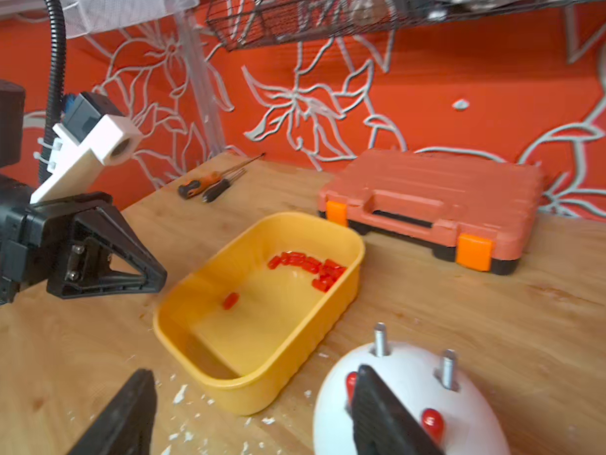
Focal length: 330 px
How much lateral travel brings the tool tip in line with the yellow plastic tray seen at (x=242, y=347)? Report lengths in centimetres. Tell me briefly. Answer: Close to 1.6 cm to the left.
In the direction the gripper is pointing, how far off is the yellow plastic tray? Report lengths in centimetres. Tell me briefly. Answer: 21.2 cm along the approach axis.
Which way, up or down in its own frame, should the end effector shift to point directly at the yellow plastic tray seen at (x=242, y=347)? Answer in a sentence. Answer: Go down.
